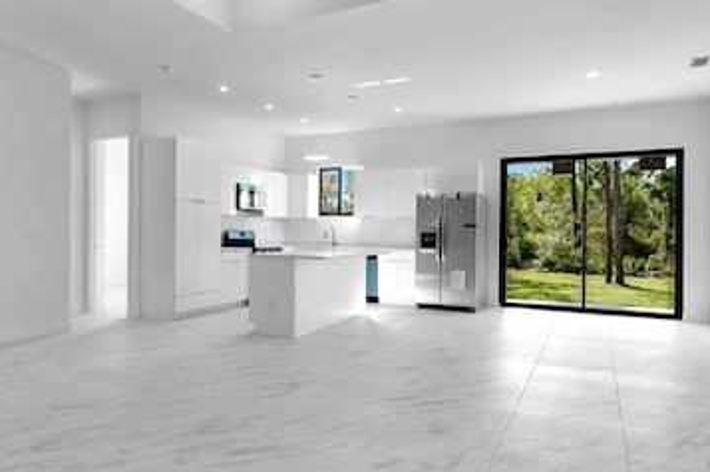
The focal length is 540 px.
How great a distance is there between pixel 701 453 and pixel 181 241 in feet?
18.5

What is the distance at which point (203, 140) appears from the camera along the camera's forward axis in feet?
25.5

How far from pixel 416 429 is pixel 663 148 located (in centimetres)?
601

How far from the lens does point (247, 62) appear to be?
5427 millimetres

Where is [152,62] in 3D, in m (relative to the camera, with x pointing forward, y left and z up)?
(5.45, 2.10, 1.78)

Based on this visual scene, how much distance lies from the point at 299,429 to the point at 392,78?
4.20 m

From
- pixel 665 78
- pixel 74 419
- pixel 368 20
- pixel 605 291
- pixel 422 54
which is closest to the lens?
pixel 74 419

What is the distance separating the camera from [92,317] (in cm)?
678

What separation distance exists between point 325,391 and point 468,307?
14.7 ft

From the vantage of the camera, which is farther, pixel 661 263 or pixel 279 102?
pixel 661 263

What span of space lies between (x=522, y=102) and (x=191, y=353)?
5147 mm

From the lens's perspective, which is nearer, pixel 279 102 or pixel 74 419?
pixel 74 419

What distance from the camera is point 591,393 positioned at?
12.7 feet

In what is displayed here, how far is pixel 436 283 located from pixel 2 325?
5486 mm

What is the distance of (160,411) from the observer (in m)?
3.26

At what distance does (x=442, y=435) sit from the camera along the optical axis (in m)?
3.00

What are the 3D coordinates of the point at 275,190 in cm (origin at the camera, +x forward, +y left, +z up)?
(914, 138, 78)

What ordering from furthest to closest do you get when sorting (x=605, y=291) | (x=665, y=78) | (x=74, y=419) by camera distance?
(x=605, y=291)
(x=665, y=78)
(x=74, y=419)

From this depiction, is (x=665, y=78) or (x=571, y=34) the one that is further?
(x=665, y=78)

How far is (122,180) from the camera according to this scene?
10.2m

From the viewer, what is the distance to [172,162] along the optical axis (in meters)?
6.69

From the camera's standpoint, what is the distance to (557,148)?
7880 millimetres

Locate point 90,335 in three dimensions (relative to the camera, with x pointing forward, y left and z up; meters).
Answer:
(5.55, 2.80, -1.05)
